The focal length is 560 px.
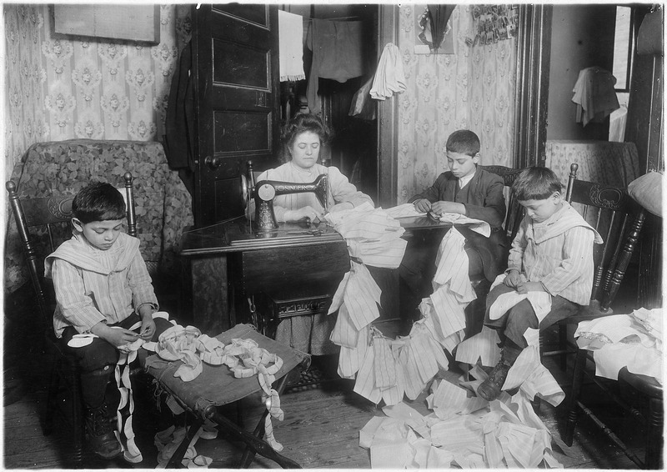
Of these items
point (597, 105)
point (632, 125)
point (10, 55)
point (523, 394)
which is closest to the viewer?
point (523, 394)

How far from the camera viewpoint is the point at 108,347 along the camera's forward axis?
207 cm

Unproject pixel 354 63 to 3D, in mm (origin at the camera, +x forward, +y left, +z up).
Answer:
(4738, -179, 1446)

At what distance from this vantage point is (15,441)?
246cm

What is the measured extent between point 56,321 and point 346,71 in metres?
3.30

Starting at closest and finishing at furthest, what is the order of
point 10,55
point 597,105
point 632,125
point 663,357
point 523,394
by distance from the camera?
point 663,357, point 523,394, point 10,55, point 632,125, point 597,105

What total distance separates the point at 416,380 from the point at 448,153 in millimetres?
1191

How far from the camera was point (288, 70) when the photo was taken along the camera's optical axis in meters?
4.49

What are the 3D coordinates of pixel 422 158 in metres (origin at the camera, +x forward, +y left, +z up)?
(4.63, -0.73, 0.63)

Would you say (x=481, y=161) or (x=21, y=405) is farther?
(x=481, y=161)

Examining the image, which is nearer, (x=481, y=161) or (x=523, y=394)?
(x=523, y=394)

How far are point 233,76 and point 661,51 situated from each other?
8.20 feet

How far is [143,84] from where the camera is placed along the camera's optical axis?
460 centimetres

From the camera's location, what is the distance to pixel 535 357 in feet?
7.53

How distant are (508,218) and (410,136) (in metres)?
1.47

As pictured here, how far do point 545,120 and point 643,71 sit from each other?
64 centimetres

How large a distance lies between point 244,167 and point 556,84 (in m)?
3.12

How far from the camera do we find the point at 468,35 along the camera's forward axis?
444cm

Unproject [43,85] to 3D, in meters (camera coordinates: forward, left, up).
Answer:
(4.25, 2.18, 1.13)

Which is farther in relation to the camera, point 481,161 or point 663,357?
point 481,161

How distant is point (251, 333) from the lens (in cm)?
231

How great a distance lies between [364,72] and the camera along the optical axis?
4.75 metres

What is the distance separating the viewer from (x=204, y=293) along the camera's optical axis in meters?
2.34
